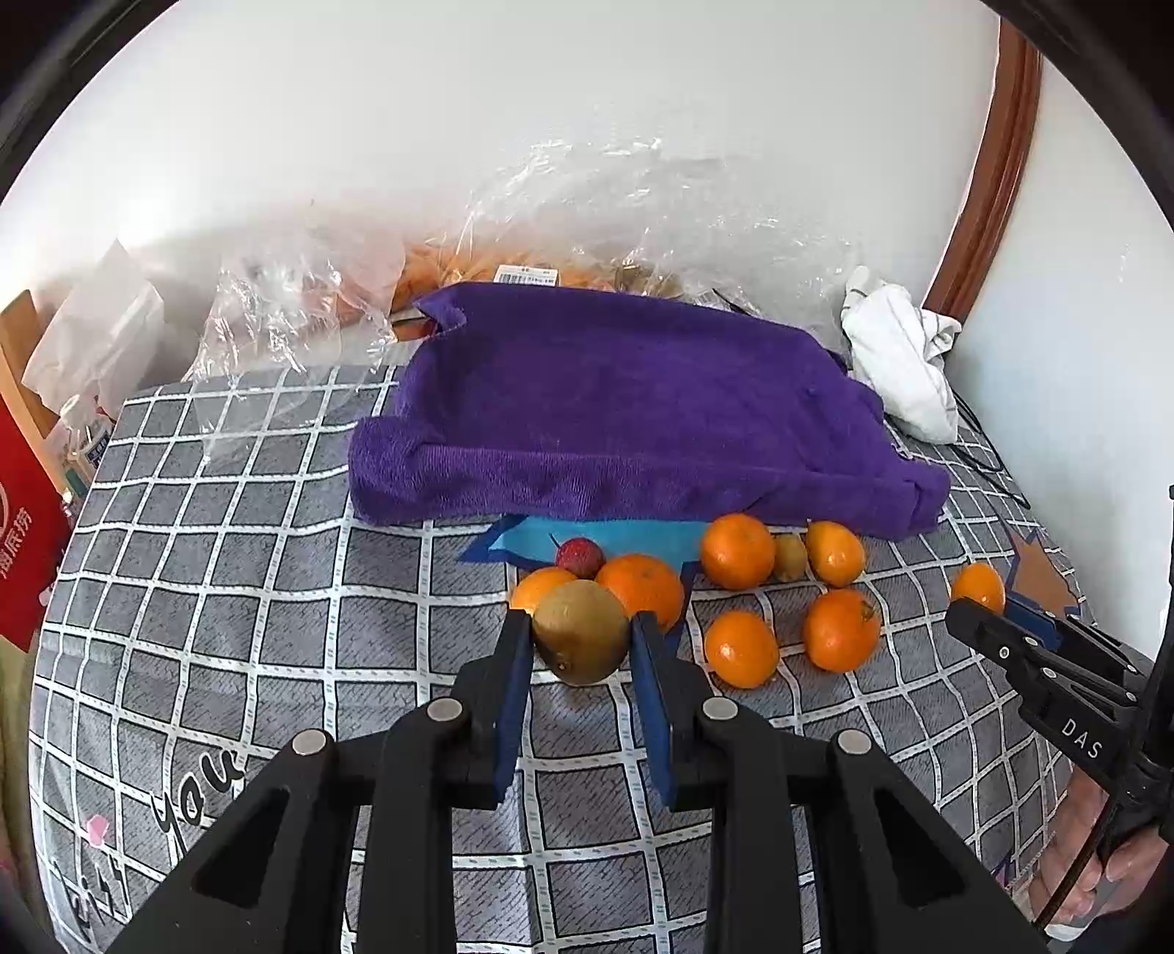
Query: Which horizontal direction must the small kiwi at (x=789, y=557) itself travel to be centred in the picture?
[a] left
[b] right
Result: a
Query: The red berry stays put; if you carried the small kiwi at (x=789, y=557) there, would you move it right or left across the image?
[a] left
[b] right
Result: a
Query: So to get the brown kiwi at (x=580, y=641) to the red berry, are we moving it closer to the camera or farther from the camera?
[a] closer
[b] farther
Result: b
Query: In comparison with the small kiwi at (x=789, y=557), is the brown kiwi at (x=580, y=641) positioned left or right in the photo?
[a] left
[b] right
Result: a
Query: Taking the small kiwi at (x=789, y=557) as the starting point, is the purple towel at (x=624, y=410) up or down in the frame?
[a] down
[b] up
Result: b
Query: Quick check: is the brown kiwi at (x=580, y=641) too wide for fingers that open to 1 centimetre?
[a] No
[b] Yes
Result: b
Query: With respect to the purple towel at (x=624, y=410), what is the relative position of the red berry at (x=579, y=557) along the camera's left/right, up/down and forward/back axes?
[a] 3.0 centimetres to the right, 8.7 centimetres down, 9.3 centimetres back
[b] 3.0 centimetres to the left, 8.7 centimetres up, 9.3 centimetres back
[c] 3.0 centimetres to the right, 8.7 centimetres up, 9.3 centimetres back
[d] 3.0 centimetres to the left, 8.7 centimetres down, 9.3 centimetres back
Result: d
